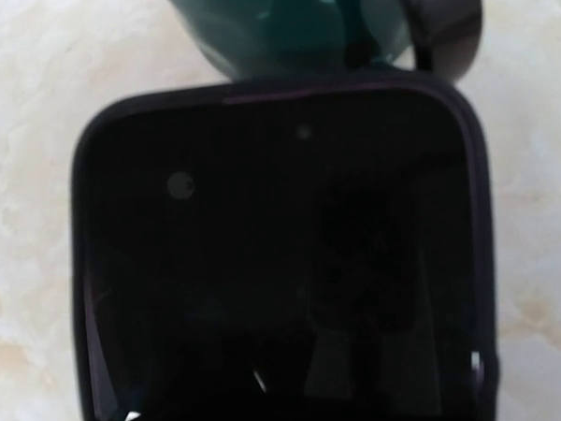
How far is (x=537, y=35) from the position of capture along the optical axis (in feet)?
0.46

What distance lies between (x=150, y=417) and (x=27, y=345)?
0.08 metres

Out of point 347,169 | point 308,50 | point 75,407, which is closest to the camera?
point 347,169

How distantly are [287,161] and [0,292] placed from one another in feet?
0.42

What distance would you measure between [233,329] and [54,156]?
0.12 metres

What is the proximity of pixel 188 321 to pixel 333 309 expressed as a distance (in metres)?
0.02

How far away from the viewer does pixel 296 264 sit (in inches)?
2.93

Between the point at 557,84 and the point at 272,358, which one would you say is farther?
the point at 557,84

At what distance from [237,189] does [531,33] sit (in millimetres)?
122

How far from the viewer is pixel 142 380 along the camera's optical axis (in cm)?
8.1

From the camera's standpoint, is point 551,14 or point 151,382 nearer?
point 151,382

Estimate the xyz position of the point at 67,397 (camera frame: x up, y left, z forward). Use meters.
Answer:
(-0.055, 0.063, 0.129)

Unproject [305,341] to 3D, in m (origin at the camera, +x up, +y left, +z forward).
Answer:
(-0.021, -0.004, 0.075)

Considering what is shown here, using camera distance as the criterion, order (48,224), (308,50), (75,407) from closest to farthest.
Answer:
(308,50) < (75,407) < (48,224)

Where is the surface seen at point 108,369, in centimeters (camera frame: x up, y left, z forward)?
(-2.9, 3.1, 8.1)

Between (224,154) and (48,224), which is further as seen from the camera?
(48,224)

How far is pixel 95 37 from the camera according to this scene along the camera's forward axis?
18.2 centimetres

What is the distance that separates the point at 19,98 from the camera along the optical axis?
18.0cm

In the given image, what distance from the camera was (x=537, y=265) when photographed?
0.375ft

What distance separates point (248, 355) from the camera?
3.03 inches

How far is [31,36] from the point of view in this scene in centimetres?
19.5

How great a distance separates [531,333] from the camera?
10.9 cm
